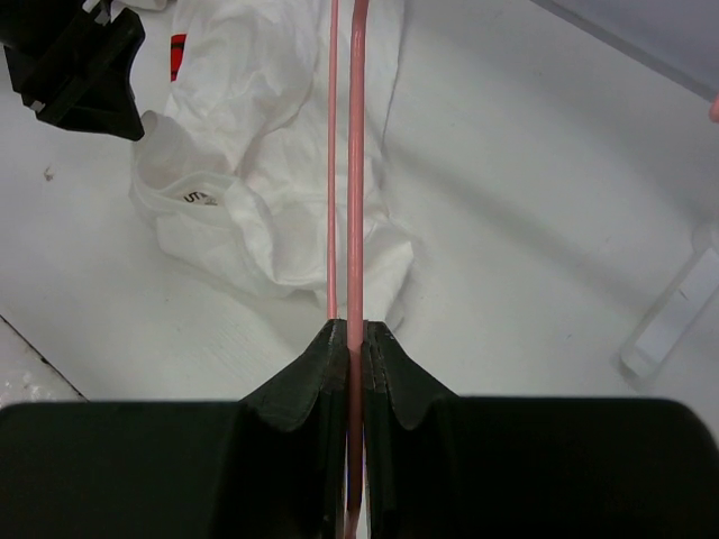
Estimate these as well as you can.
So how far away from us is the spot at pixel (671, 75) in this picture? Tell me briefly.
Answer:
Around 54.1 cm.
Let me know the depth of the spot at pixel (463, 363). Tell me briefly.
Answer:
It's roughly 44.0 cm from the lens.
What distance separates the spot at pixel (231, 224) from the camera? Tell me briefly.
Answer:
It's 41.1 cm away.
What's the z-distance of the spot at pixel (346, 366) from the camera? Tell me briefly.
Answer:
10.7 cm.
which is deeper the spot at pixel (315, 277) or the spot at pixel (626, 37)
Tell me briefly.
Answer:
The spot at pixel (626, 37) is farther.
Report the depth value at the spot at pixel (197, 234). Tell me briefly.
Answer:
Close to 43.2 cm.
